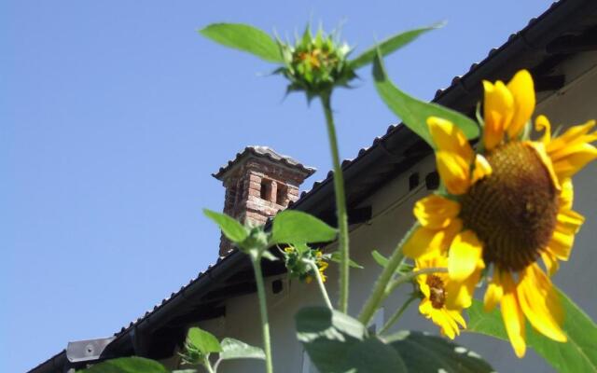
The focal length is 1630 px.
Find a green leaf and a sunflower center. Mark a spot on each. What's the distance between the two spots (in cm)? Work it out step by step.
Green leaf: pixel (417, 107), depth ≈ 119.6 cm
Sunflower center: pixel (512, 207), depth ≈ 123.4 cm
Offset in the image plane ≈ 10.5 cm
Depth offset = 123.4 − 119.6 = 3.8 cm
Total distance = √(offset in the image plane² + depth offset²) = √(10.5² + 3.8²) = 11.2 cm
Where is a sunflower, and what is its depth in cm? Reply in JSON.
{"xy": [505, 207], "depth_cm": 122.7}
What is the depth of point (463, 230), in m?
1.22
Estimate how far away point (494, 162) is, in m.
1.23
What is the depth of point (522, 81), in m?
1.24
